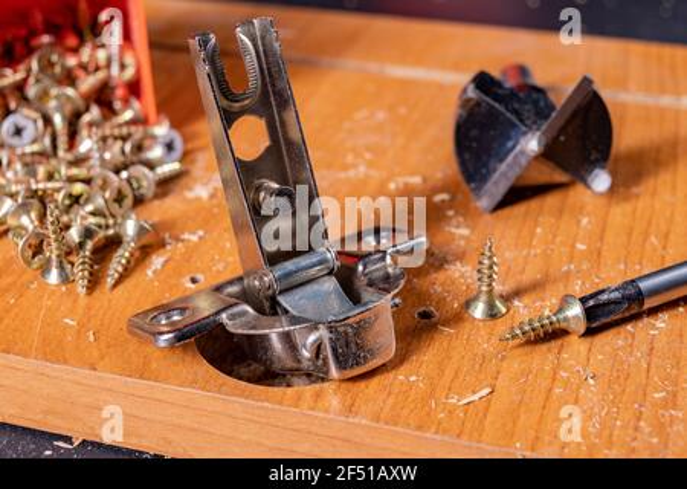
Q: Tell me how wide the metal bracket at (301, 275) is.
A: 0.125 metres
B: 0.253 metres
C: 0.062 metres
D: 0.513 metres
A: C: 0.062 metres
Q: What does the screw lying on wood at (487, 288) measure lengthwise?
A: 0.016 metres
B: 0.030 metres
C: 0.053 metres
A: A: 0.016 metres
Q: distance camera the screw lying on wood at (487, 288)
A: 0.179 metres
B: 0.336 metres
A: B: 0.336 metres
Q: What is the longest dimension of the gold screw at (551, 321) in meters?
A: 0.017 metres
Q: Next, the distance between the screw lying on wood at (487, 288) and the metal bracket at (301, 275).
A: 0.069 metres
B: 0.039 metres
A: B: 0.039 metres
